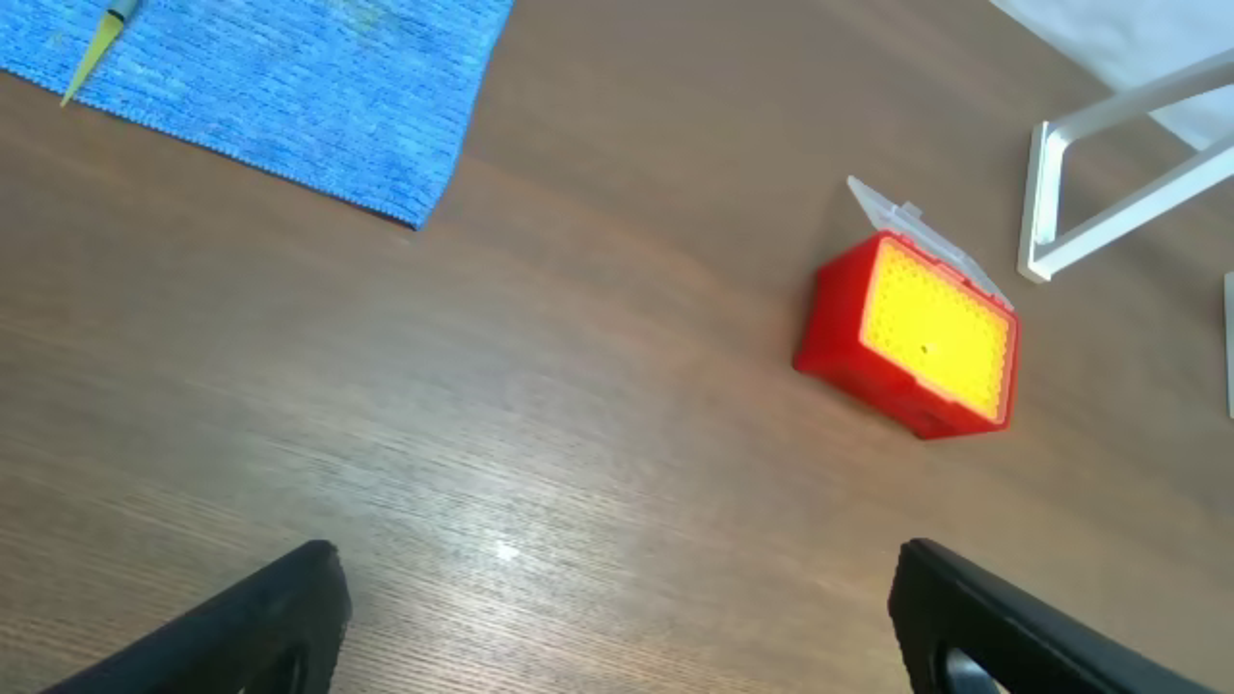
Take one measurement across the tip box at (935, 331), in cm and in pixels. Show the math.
Real span ≈ 13.9 cm
Endpoints: (817, 272), (1015, 371)
Apparent span = sqrt((1015 - 817)^2 + (371 - 272)^2) = 221 px
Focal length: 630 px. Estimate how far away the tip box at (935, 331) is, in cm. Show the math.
Depth = focal length * real span / apparent span = 630 * 13.9 / 221 = 39.6 cm
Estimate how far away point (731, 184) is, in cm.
42.8
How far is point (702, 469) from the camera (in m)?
0.361
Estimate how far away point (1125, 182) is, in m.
0.630
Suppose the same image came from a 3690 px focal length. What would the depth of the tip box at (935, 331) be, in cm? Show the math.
Depth = focal length * real span / apparent span = 3690 * 13.9 / 221 = 232.1 cm
